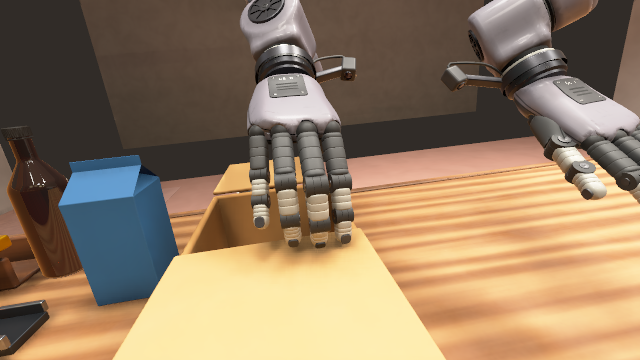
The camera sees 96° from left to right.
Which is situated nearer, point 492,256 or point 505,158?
point 492,256

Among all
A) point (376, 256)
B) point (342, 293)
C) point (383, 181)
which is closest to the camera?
point (342, 293)

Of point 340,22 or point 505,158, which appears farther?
point 340,22

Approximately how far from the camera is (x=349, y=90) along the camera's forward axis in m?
7.967

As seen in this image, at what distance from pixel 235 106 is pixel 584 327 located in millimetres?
8023

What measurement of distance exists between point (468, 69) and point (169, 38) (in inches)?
316.68

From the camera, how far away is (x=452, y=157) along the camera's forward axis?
3.941 meters

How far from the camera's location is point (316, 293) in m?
0.178

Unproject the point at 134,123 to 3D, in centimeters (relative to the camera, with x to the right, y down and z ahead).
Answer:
(-474.5, -144.5, 736.8)

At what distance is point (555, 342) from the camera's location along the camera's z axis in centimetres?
29.3

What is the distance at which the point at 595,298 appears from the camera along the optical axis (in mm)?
343

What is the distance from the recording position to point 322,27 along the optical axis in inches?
291.71

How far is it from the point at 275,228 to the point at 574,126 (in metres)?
0.355

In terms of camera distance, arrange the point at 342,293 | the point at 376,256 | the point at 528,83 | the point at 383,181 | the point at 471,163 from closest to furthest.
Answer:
1. the point at 342,293
2. the point at 376,256
3. the point at 528,83
4. the point at 383,181
5. the point at 471,163

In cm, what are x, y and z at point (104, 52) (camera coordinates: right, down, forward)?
(-511.2, -302.5, 683.3)

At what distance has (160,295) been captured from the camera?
0.190 m

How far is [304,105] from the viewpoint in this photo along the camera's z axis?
0.241m

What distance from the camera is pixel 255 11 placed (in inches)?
12.44

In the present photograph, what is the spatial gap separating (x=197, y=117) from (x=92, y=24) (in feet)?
9.707

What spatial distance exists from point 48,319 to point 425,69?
905.5 cm

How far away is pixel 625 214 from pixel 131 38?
8.767 meters

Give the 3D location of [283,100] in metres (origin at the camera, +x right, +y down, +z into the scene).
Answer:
(-0.031, -0.068, 0.247)

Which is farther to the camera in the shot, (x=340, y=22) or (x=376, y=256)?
(x=340, y=22)
